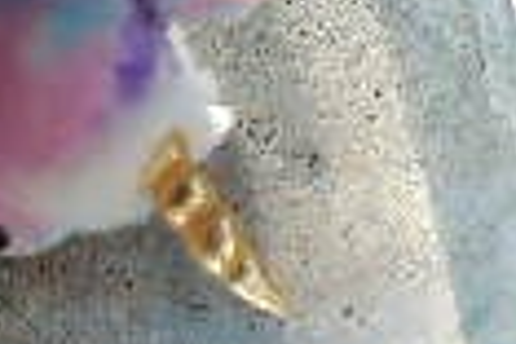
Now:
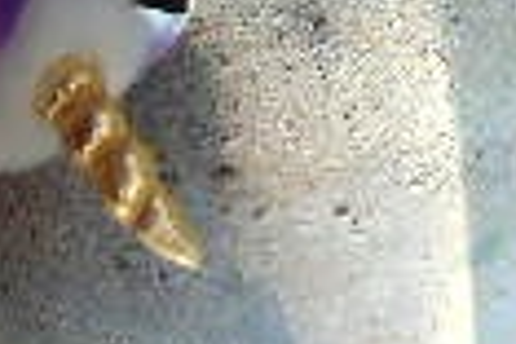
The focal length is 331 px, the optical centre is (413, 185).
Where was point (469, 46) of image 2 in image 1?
[448, 149]
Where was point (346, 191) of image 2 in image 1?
[350, 296]
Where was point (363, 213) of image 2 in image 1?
[367, 311]
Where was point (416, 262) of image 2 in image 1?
[417, 341]
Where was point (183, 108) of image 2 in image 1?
hidden
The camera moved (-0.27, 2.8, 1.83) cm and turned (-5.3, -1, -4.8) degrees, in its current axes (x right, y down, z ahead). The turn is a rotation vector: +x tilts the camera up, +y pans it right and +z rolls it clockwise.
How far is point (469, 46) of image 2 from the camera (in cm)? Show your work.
Same point in image 1: (448, 149)
Lens distortion: too large to triangulate
Depth by eye: about 12.7 cm
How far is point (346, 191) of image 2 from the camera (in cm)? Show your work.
Same point in image 1: (350, 296)
Lens distortion: small
Without the rotation = (350, 296) rotated by (5.3, 1, 4.8) degrees = (350, 257)
Parallax in y = 257 - 191 = 66 px
Pixels from centre = 257 - 185 = 72 px
Depth = (focal length * move down - pixels from centre * move ahead) / parallax = (331 * 2.8 - 72 * 1.83) / 66 = (926.8 - 131.76) / 66 = 795.04 / 66 = 12.0 cm
